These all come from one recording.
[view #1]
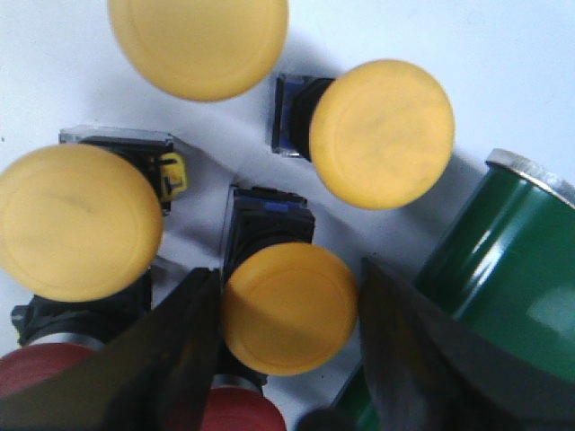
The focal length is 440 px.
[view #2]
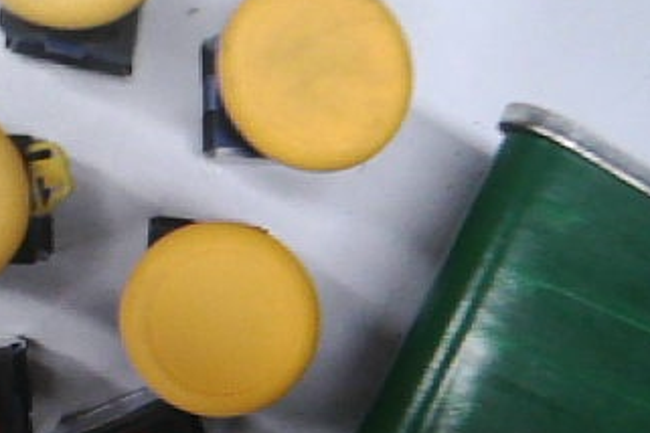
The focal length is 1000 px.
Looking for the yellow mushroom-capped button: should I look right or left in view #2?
left
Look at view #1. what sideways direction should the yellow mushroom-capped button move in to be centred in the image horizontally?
left
